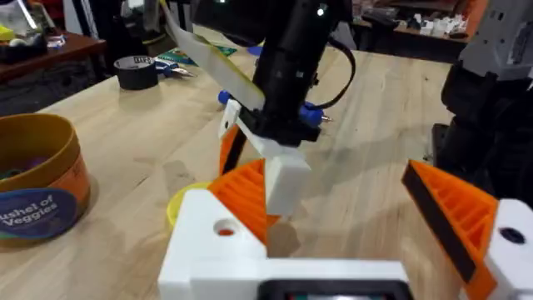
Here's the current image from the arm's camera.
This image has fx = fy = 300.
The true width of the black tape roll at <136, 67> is 7.8 cm.
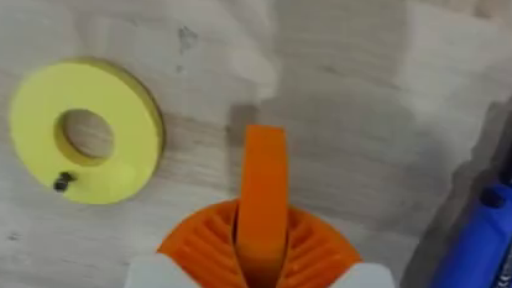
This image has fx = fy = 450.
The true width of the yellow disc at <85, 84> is 9.1 cm.
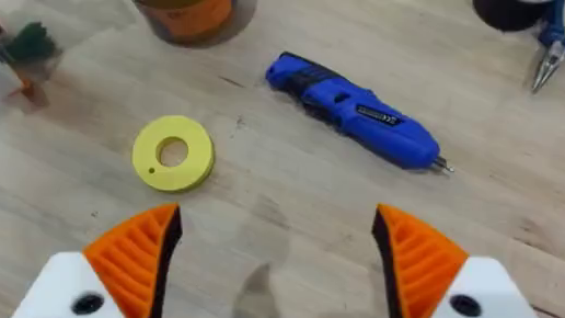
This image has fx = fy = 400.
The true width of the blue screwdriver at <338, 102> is 5.0 cm.
